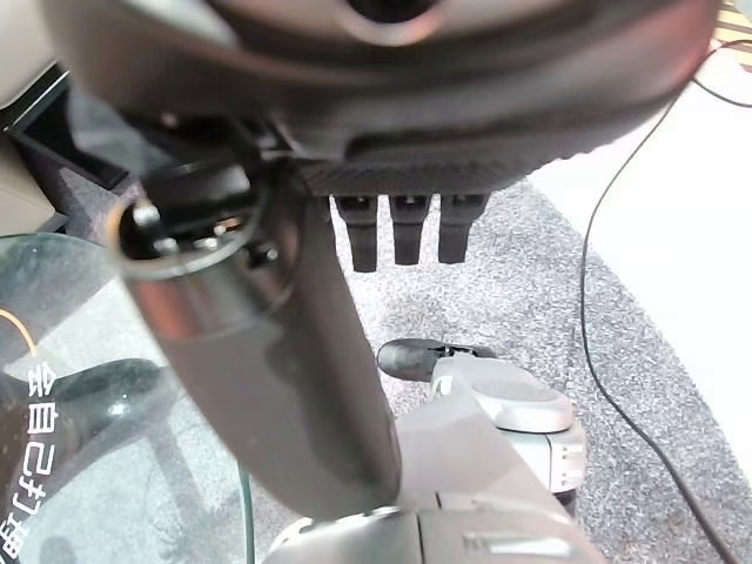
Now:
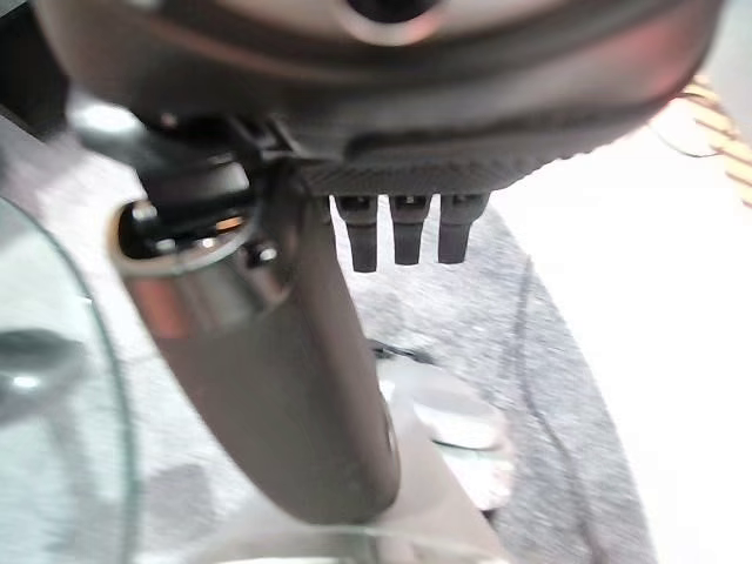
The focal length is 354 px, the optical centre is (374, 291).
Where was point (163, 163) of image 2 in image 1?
on the gripper
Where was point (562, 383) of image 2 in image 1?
[638, 365]
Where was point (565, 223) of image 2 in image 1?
[620, 196]
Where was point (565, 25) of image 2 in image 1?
on the gripper
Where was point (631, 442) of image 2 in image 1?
[726, 421]
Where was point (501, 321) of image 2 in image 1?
[561, 307]
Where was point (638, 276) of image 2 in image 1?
[712, 241]
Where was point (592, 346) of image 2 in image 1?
[668, 322]
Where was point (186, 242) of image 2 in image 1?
on the gripper
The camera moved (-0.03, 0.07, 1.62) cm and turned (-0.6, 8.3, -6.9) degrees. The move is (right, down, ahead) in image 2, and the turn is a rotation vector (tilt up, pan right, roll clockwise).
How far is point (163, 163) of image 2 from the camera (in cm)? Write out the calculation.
In image 1: it moves with the camera, so can't triangulate
Estimated depth ~ 5.5 cm
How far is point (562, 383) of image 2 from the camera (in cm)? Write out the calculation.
In image 1: (638, 365)
Lens distortion: small
Corrected for the turn = (638, 365) rotated by (0.6, -8.3, 6.9) degrees = (556, 380)
Parallax in x = 556 - 562 = -6 px, too small to triangulate
Estimated depth ~ 58.0 cm
